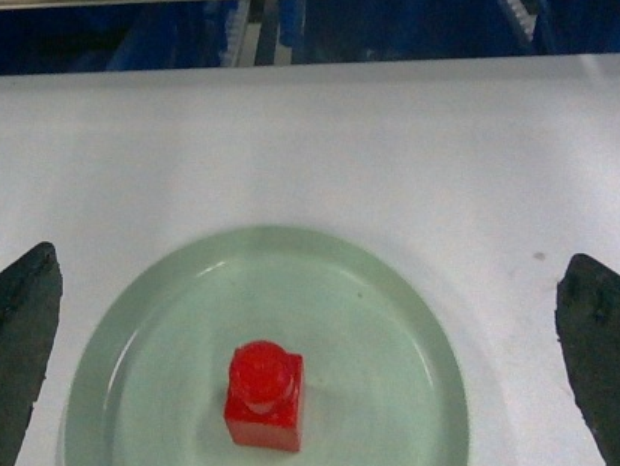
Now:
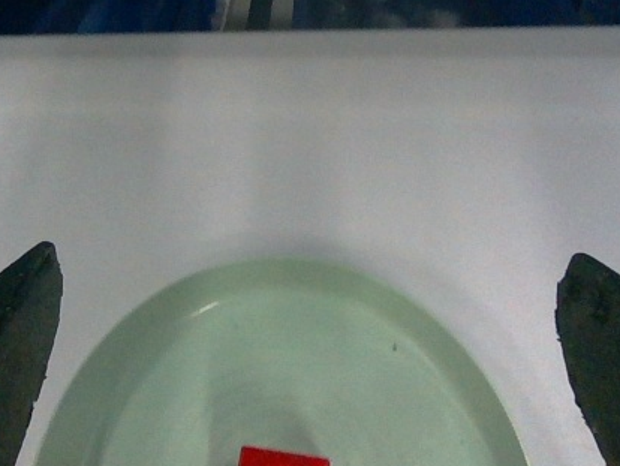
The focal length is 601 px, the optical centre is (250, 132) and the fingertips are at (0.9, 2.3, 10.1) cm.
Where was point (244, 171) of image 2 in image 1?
[244, 167]
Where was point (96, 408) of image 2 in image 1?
[118, 344]
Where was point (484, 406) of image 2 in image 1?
[431, 336]
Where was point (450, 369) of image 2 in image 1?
[403, 307]
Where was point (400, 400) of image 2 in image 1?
[364, 333]
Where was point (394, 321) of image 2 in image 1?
[361, 274]
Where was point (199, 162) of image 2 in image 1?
[208, 161]
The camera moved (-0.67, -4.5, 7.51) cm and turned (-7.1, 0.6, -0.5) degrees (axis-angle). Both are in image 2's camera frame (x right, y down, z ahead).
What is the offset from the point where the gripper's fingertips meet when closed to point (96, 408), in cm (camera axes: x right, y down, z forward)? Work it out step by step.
Match in image 1: (118, 344)
Lens distortion: small
Corrected for the turn = (118, 344) rotated by (7.1, -0.6, 0.5) degrees = (115, 263)
Parallax in y = 263 - 408 = -145 px
Pixels from centre = 263 - 132 = 131 px
Depth = (focal length · move down - pixels from centre · move ahead) / parallax = (601 · (-4.5) - 131 · 7.51) / (-145) = (-2704.5 - 983.81) / (-145) = -3688.31 / (-145) = 25.4 cm
Right of the camera = (x - centre x) · depth / focal length = (96 - 250) · 25.4 / 601 = -6.5 cm
Down from the camera = (y - centre y) · depth / focal length = (408 - 132) · 25.4 / 601 = 11.7 cm
Offset = (right, down, depth) - fingertips = (-6.5, 11.7, 25.4) - (0.9, 2.3, 10.1) = (-7.4, 9.4, 15.3) cm
Between the fingers? no
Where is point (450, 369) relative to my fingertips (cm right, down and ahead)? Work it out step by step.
Match in image 1: (403, 307)
Lens distortion: small
Corrected for the turn = (403, 307) rotated by (7.1, -0.6, 0.5) degrees = (391, 230)
Parallax in y = 230 - 369 = -139 px
Pixels from centre = 230 - 132 = 98 px
Depth = (focal length · move down - pixels from centre · move ahead) / parallax = (601 · (-4.5) - 98 · 7.51) / (-139) = (-2704.5 - 735.98) / (-139) = -3440.48 / (-139) = 24.8 cm
Right of the camera = (x - centre x) · depth / focal length = (450 - 250) · 24.8 / 601 = 8.3 cm
Down from the camera = (y - centre y) · depth / focal length = (369 - 132) · 24.8 / 601 = 9.8 cm
Offset = (right, down, depth) - fingertips = (8.3, 9.8, 24.8) - (0.9, 2.3, 10.1) = (7.4, 7.5, 14.7) cm
Between the fingers? no
